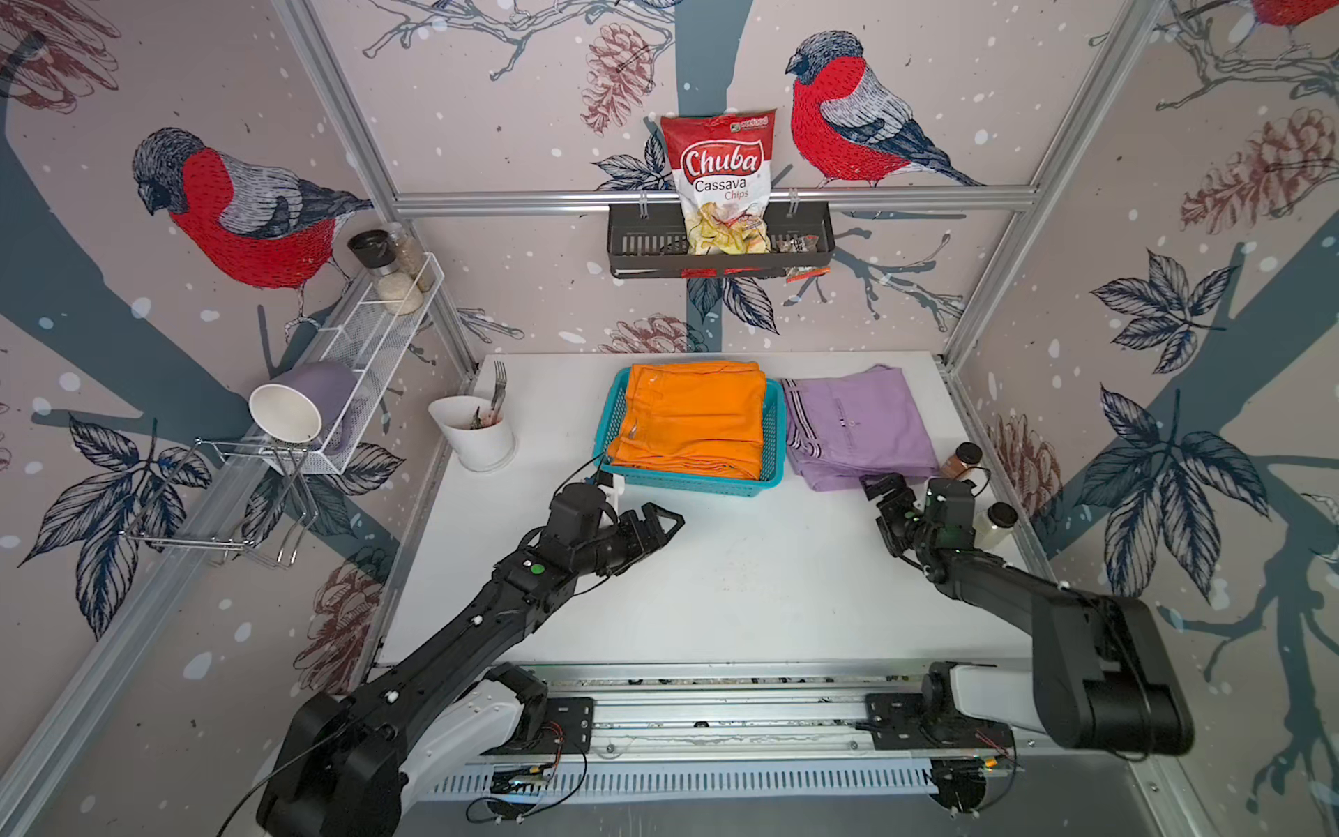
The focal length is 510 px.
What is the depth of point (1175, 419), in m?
0.708
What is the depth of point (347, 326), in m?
0.798
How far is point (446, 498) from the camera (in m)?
1.015
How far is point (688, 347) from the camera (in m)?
1.262
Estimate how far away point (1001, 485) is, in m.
1.063
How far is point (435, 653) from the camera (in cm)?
48.2
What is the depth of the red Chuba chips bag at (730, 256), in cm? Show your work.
Actual span ≈ 13.4 cm
Opposite edges: (692, 257), (768, 254)
Span in pixels = √((768 − 692)² + (257 − 254)²) = 76 px
Depth = focal length × actual span / span in pixels = 510 × 13.4 / 76 = 89.9 cm
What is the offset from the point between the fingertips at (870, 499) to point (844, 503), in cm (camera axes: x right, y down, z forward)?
-2.7, 2.2, 7.0
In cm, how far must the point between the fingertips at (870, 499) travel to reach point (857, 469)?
10.7
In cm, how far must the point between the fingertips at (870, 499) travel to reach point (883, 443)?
16.1
